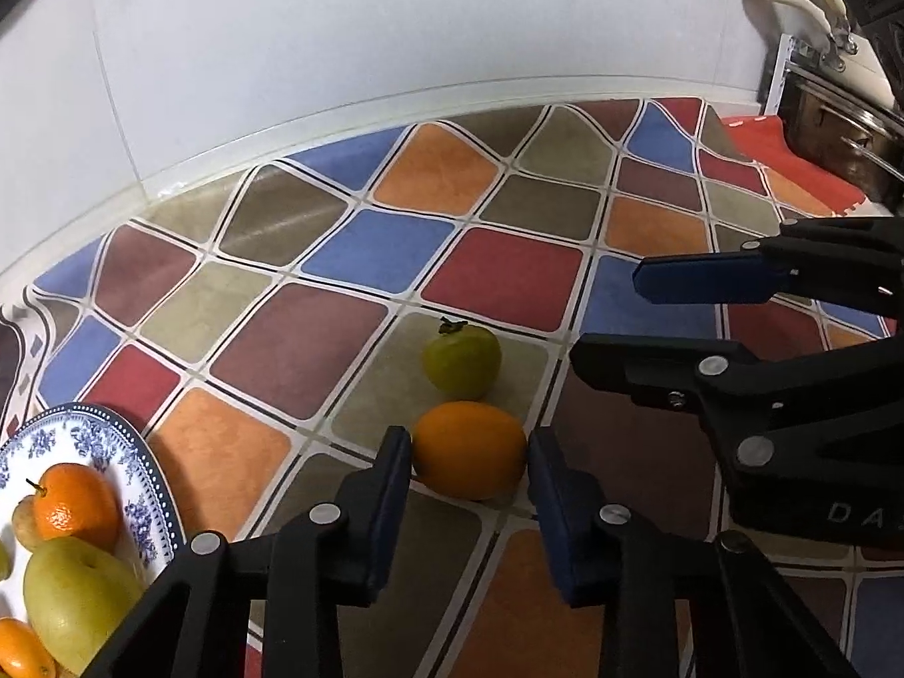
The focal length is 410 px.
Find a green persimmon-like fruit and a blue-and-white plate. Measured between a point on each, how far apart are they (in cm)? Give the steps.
Green persimmon-like fruit: at (462, 359), depth ≈ 14.0 cm
Blue-and-white plate: at (148, 481), depth ≈ 11.3 cm
Difference in the image plane ≈ 12.9 cm
Depth difference = 14.0 - 11.3 = 2.7 cm
Total distance = √(difference in the image plane² + depth difference²) = √(12.9² + 2.7²) = 13.2 cm
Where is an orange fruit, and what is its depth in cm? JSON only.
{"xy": [471, 449], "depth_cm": 11.2}
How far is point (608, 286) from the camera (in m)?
0.197
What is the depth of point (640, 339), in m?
0.102
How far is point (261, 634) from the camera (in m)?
0.092
